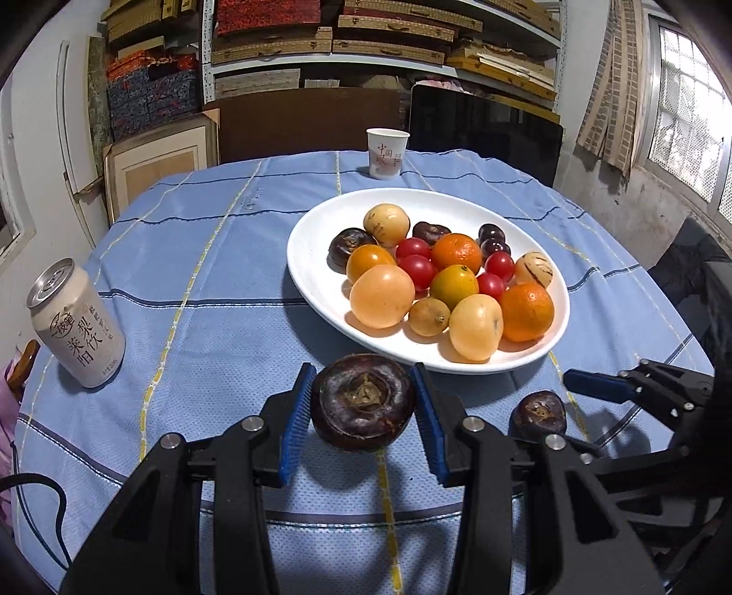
The spot at pixel (303, 239) is at a depth of 236 mm.
The photo places the spot at pixel (470, 120) at a depth of 1061 mm.
The spot at pixel (537, 104) is at a depth of 1098 mm.
The depth of the spot at pixel (465, 86) is 1083 mm.
